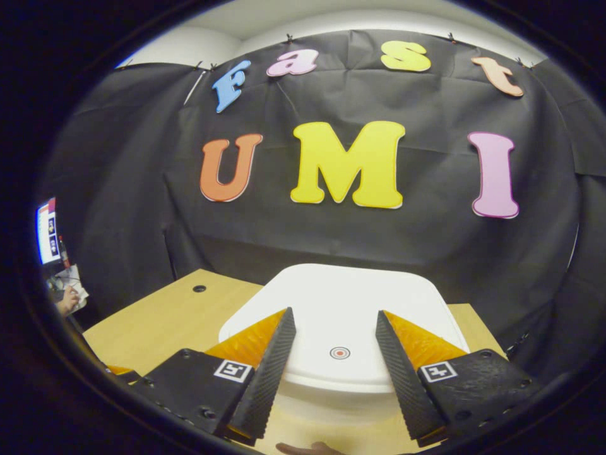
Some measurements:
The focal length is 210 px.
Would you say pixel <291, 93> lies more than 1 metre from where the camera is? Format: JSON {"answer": false}
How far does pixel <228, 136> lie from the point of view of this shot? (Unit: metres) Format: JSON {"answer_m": 0.740}
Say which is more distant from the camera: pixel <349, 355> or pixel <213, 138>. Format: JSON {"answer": "pixel <213, 138>"}
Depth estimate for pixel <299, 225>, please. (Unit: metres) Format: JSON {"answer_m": 0.670}
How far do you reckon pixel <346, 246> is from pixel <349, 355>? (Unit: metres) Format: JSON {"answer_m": 0.522}
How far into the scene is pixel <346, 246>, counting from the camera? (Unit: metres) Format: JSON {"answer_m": 0.621}
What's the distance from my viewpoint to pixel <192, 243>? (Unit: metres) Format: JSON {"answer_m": 0.884}
